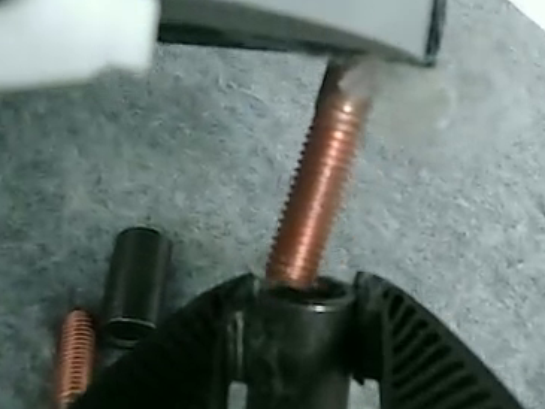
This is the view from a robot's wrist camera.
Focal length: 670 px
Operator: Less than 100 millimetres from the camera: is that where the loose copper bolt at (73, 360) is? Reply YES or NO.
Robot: NO.
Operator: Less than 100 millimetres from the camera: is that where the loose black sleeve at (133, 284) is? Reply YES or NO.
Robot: NO.
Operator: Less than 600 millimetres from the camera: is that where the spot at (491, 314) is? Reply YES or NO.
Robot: YES.
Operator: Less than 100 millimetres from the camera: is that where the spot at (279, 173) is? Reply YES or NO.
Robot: NO.
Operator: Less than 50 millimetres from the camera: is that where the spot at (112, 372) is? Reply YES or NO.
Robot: NO.
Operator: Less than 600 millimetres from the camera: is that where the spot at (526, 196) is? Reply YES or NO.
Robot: YES.
